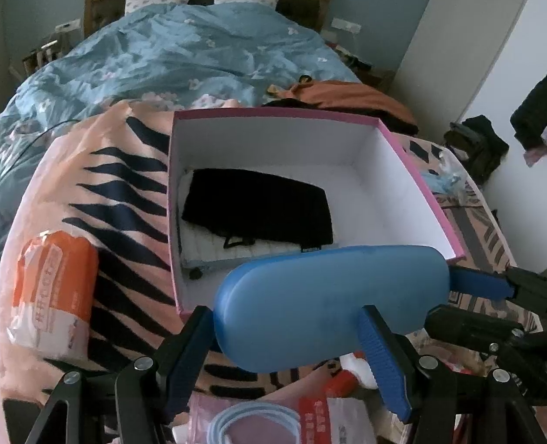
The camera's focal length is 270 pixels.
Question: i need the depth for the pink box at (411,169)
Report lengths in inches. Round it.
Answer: 12 in

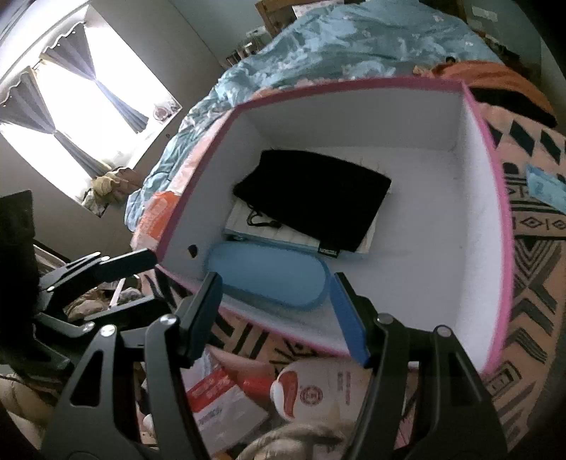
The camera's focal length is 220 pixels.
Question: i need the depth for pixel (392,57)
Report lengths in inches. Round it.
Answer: 23 in

